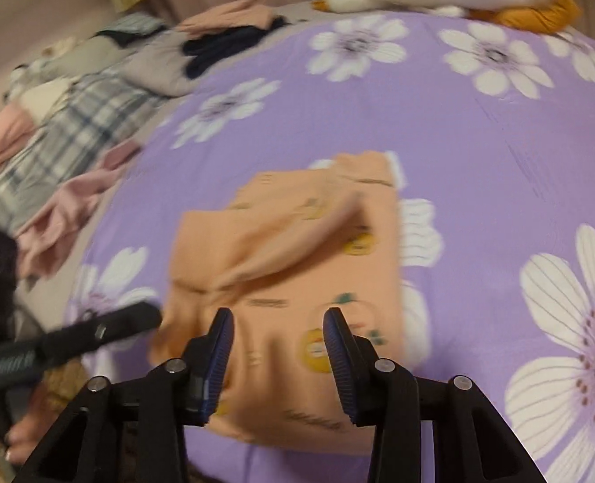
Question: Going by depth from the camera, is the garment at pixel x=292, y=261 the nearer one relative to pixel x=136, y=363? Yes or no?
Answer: Yes.

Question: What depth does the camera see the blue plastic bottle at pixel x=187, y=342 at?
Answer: Blue plastic bottle not visible.

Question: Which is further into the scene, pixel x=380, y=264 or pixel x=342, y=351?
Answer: Pixel x=380, y=264.

